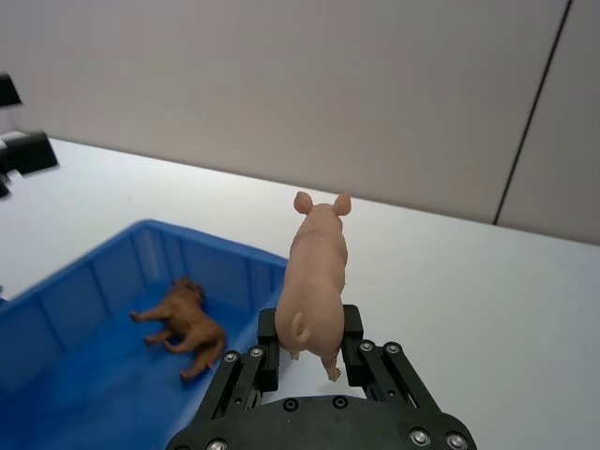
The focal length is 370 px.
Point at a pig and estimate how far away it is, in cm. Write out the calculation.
Position in the image: (316, 281)
Edges: (284, 284), (343, 288)
Apparent size = √((343 - 284)² + (288 - 284)²) = 59 px
Actual size ≈ 2.5 cm
Depth = focal length × actual size / apparent size = 370 × 2.5 / 59 = 15.7 cm
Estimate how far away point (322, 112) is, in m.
0.524
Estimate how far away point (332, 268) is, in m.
0.156
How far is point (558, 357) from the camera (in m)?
0.315
